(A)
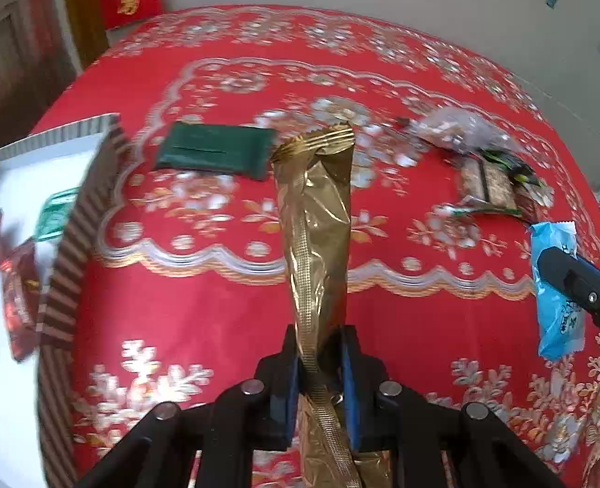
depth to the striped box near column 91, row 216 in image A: 0.16 m.
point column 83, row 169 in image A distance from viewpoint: 0.18 m.
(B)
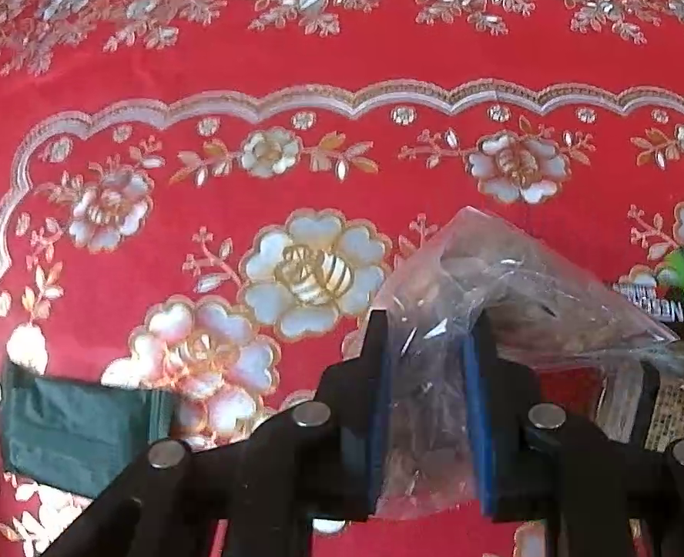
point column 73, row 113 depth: 0.24 m.
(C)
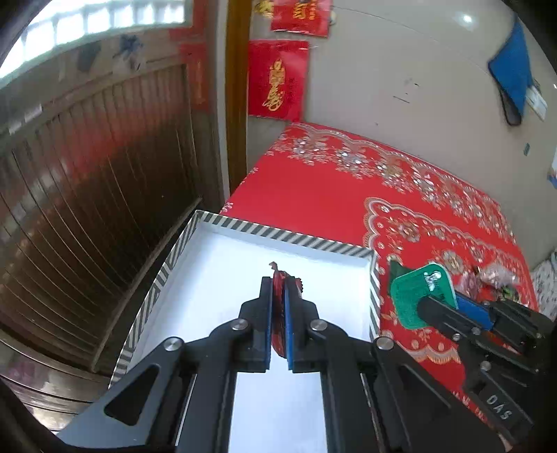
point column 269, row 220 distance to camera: 0.30 m.
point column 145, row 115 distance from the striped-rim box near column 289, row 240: 0.36 m.
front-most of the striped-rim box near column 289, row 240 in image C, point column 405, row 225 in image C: The striped-rim box near column 289, row 240 in image C.
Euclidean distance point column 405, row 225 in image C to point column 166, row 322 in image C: 0.38 m.
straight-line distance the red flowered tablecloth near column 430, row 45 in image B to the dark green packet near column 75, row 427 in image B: 0.26 m.
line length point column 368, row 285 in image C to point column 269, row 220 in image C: 0.16 m.
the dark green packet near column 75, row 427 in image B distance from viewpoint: 0.16 m.
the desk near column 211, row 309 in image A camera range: 0.16 m.
